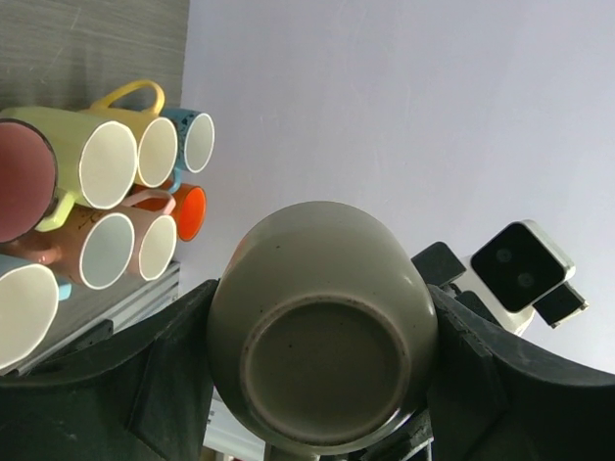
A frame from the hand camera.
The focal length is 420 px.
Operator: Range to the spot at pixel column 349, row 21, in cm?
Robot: 64.9 cm
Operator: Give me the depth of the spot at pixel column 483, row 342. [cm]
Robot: 8.5 cm
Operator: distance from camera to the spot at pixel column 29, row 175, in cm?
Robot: 32.4 cm
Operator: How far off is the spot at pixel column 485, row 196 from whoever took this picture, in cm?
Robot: 67.8 cm
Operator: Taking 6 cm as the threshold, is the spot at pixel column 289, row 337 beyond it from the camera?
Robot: yes
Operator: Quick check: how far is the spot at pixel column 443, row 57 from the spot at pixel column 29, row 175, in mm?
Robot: 564 mm
